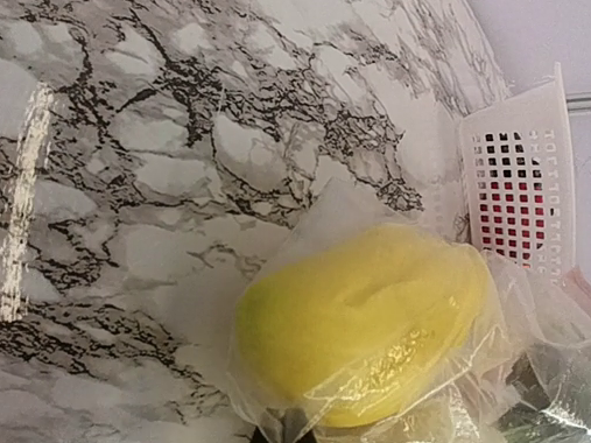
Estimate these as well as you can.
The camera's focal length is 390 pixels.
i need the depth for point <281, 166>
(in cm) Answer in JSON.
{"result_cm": 15.7}
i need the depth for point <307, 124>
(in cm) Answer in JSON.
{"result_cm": 17.1}
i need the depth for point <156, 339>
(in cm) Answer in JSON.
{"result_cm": 11.3}
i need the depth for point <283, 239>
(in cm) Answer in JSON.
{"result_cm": 15.8}
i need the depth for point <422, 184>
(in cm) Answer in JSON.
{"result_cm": 27.1}
